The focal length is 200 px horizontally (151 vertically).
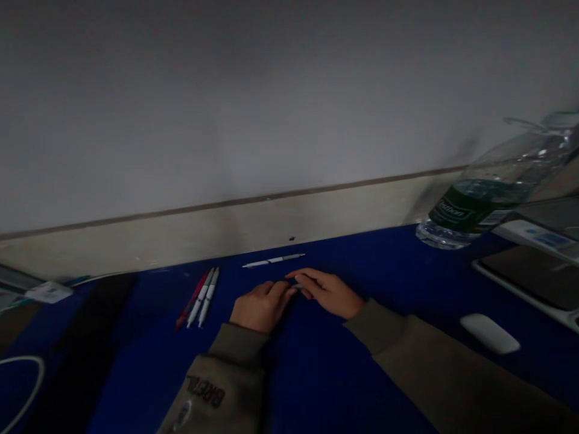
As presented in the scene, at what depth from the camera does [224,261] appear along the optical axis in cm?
45.6

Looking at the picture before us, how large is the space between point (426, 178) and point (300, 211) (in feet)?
0.911

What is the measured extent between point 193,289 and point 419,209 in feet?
1.883

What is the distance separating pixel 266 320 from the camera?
0.935ft

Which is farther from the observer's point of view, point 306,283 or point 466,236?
point 466,236

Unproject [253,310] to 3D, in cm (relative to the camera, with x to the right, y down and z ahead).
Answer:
(-5.5, 18.6, 28.9)

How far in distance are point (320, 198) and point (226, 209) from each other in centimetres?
18.8

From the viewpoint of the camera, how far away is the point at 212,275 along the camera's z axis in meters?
0.413

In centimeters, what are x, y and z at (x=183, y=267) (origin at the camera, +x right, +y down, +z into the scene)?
(-24.6, 15.5, 44.0)

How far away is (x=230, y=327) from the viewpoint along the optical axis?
0.283 metres

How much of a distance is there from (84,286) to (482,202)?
2.708 ft

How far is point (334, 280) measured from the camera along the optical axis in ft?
1.087

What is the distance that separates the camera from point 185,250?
1.360 feet

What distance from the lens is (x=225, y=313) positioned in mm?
346

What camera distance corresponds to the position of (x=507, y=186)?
15.31 inches

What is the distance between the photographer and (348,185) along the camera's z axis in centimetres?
39.8

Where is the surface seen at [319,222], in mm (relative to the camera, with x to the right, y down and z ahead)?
(69, 16, 460)

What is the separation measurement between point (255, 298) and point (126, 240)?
0.297 metres

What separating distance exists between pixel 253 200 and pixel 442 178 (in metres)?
0.405
